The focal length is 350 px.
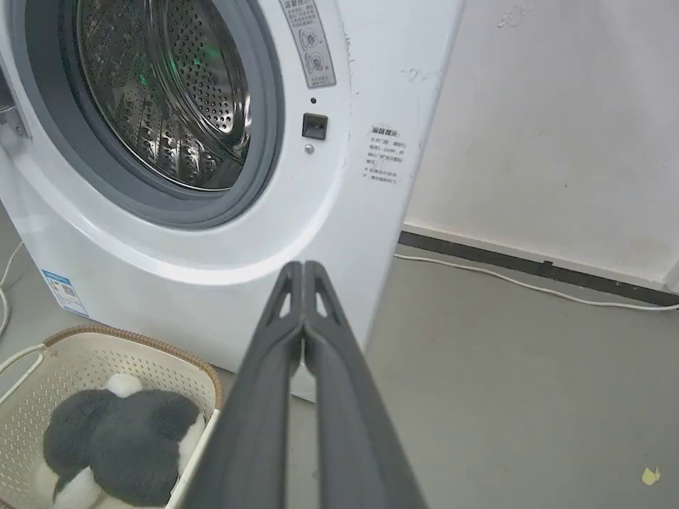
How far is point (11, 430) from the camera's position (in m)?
0.409

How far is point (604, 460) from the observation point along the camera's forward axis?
23.86 inches

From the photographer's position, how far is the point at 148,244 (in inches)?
18.64

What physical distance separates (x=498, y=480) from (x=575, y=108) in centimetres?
69.4

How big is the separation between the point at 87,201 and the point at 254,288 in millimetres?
282

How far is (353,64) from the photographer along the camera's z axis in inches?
10.31

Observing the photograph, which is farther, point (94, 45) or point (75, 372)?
point (75, 372)

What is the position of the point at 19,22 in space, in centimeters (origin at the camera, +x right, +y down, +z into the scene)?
(-34.3, -25.2, 31.4)

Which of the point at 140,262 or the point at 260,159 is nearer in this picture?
the point at 260,159

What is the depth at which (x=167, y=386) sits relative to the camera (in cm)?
53.1

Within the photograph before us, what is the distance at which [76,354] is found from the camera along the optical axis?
0.493m

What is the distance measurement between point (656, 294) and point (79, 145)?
122.2 centimetres

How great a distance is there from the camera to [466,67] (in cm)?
72.8

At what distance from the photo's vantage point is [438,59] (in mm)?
249

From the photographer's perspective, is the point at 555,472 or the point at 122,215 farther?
the point at 555,472

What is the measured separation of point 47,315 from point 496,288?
3.420ft

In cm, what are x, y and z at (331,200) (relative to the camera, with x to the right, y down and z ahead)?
(-0.9, -5.3, 33.9)
